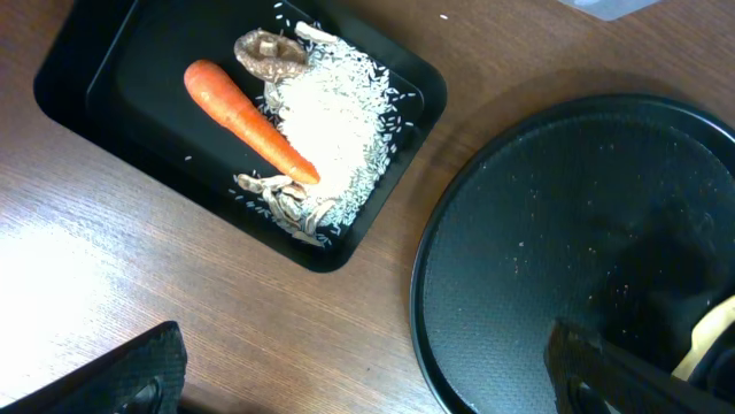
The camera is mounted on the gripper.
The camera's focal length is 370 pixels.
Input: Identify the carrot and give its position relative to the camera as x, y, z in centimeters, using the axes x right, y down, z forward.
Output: [-11.9, -8.9, 28.8]
